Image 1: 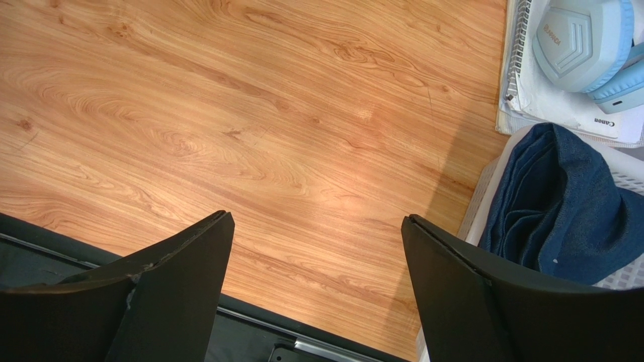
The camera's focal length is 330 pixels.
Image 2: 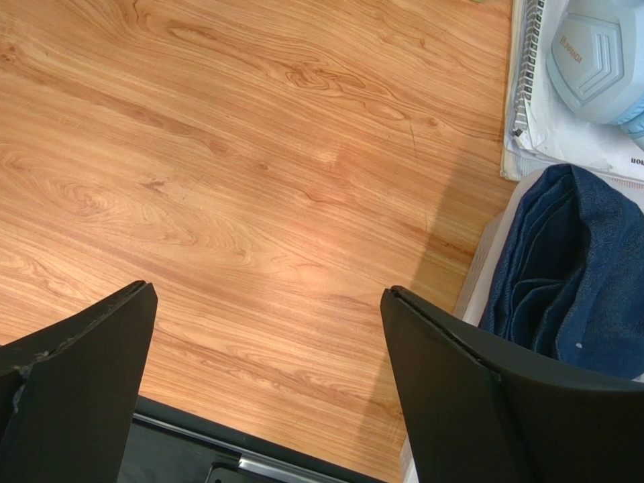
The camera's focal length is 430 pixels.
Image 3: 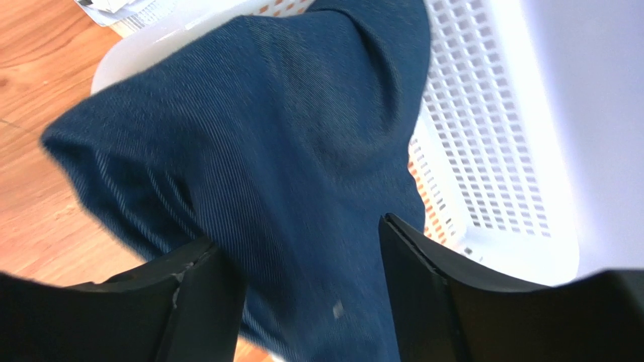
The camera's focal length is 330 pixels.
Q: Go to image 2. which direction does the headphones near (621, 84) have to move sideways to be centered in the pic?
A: left
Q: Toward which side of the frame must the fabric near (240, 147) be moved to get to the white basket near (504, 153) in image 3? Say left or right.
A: right
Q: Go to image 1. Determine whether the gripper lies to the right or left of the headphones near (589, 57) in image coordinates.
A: left
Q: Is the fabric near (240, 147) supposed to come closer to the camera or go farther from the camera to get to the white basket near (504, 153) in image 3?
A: farther
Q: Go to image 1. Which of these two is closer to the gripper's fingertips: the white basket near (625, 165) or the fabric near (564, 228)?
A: the fabric
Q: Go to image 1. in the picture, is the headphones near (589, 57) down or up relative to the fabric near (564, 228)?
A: up
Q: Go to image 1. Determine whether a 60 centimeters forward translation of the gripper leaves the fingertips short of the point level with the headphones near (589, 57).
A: no
